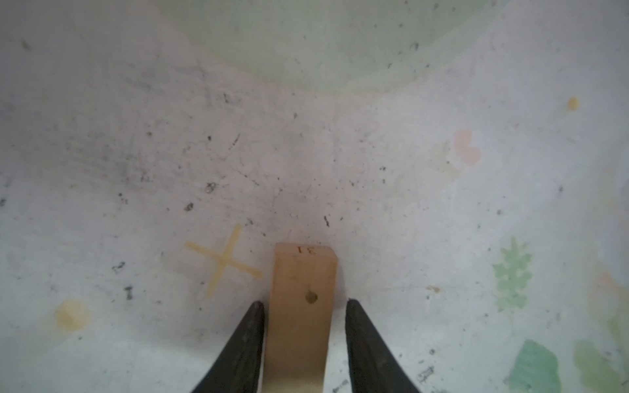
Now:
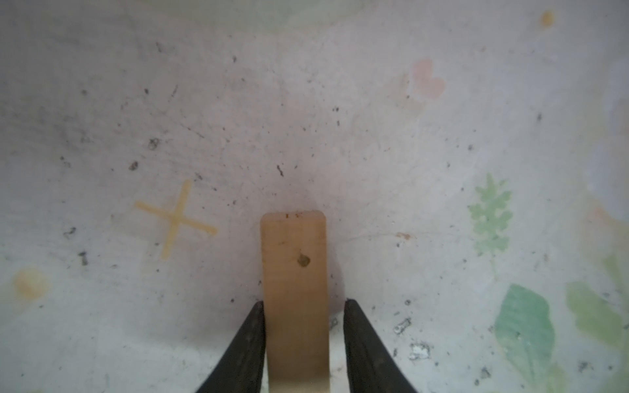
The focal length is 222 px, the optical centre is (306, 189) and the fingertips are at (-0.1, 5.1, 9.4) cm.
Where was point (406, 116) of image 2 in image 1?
[444, 179]
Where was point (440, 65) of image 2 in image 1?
[478, 136]
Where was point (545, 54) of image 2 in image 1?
[570, 134]
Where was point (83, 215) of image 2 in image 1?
[133, 251]
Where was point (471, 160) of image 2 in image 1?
[499, 223]
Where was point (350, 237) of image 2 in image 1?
[384, 287]
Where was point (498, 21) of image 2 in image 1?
[531, 101]
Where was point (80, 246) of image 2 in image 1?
[127, 281]
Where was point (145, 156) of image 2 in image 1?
[201, 199]
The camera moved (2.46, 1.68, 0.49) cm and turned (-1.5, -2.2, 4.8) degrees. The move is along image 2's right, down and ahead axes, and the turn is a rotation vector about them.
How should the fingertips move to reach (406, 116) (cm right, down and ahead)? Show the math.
In image 1: (444, 179)
Lens distortion: small
Without the rotation = (444, 179) rotated by (1.5, 2.2, -4.8) degrees = (455, 161)
Disparity in x = 455 − 406 = 49 px
Pixels from centre = 455 − 306 = 149 px
Depth = (focal length × move right − pixels from centre × move ahead) / disparity = (222 × 2.46 − 149 × 0.49) / 49 = (546.12 − 73.01) / 49 = 473.11 / 49 = 9.7 cm
Right of the camera ≈ 4.3 cm
Down from the camera ≈ -3.0 cm
Offset = (right, down, depth) − fingertips = (4.3, -3.0, 9.7) − (-0.1, 5.1, 9.4) = (4.4, -8.1, 0.3) cm
Between the fingers? no
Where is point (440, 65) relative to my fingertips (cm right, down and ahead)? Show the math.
In image 1: (478, 136)
Lens distortion: small
Without the rotation = (478, 136) rotated by (1.5, 2.2, -4.8) degrees = (488, 113)
Disparity in x = 488 − 440 = 48 px
Pixels from centre = 488 − 306 = 182 px
Depth = (focal length × move right − pixels from centre × move ahead) / disparity = (222 × 2.46 − 182 × 0.49) / 48 = (546.12 − 89.18) / 48 = 456.94 / 48 = 9.5 cm
Right of the camera ≈ 5.8 cm
Down from the camera ≈ -5.0 cm
Offset = (right, down, depth) − fingertips = (5.8, -5.0, 9.5) − (-0.1, 5.1, 9.4) = (5.9, -10.1, 0.1) cm
Between the fingers? no
